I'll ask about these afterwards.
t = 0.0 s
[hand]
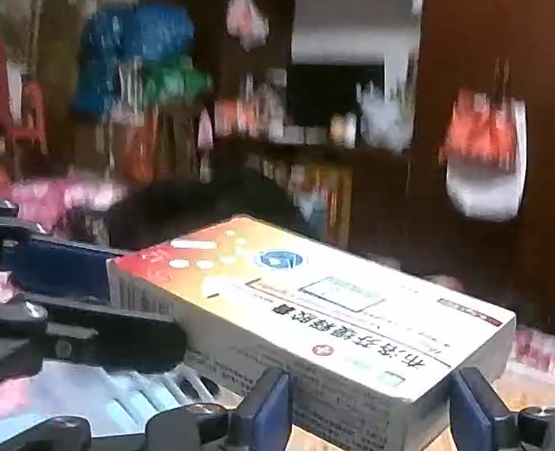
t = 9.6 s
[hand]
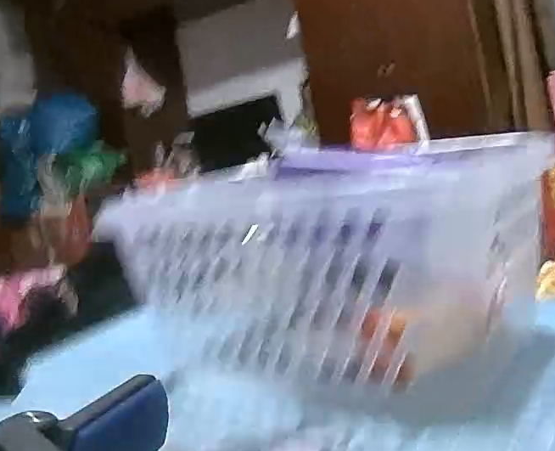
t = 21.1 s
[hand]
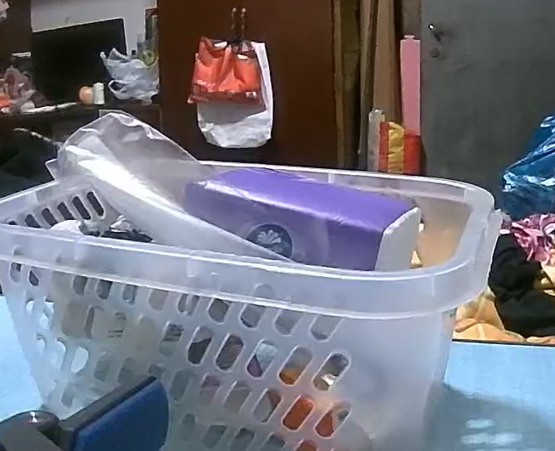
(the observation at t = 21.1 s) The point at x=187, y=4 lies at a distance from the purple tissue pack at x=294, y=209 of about 2.4 m.
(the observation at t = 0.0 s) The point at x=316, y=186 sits 2.9 m from the camera.
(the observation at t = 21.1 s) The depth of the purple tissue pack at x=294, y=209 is 0.3 m.
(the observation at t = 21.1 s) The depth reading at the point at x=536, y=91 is 2.5 m.
